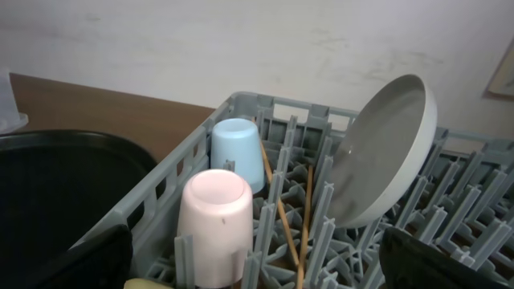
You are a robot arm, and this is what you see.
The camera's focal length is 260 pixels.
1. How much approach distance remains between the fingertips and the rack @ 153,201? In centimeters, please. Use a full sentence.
Looking down the gripper's axis, the fingertips are behind the rack @ 153,201 by 12.3 cm.
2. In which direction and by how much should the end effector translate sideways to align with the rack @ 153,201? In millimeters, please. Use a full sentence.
In the left-right direction, the rack @ 153,201 is displaced from the claw by 93 mm left.
